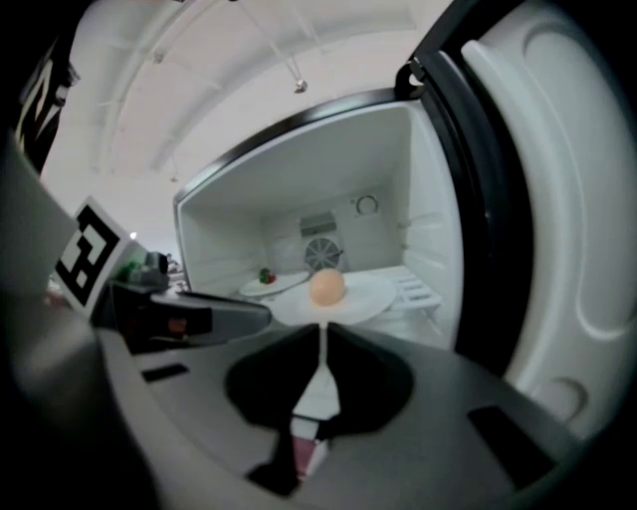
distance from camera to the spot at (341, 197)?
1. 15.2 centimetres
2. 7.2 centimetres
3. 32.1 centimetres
3
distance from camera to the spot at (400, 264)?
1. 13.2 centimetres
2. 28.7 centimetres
2
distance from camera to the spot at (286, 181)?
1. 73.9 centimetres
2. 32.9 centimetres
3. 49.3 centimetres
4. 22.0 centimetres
4
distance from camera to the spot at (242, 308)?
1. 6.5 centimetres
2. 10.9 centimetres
2
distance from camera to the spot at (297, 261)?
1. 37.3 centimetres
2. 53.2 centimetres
1
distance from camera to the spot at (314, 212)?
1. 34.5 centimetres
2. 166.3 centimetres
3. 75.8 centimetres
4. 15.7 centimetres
1
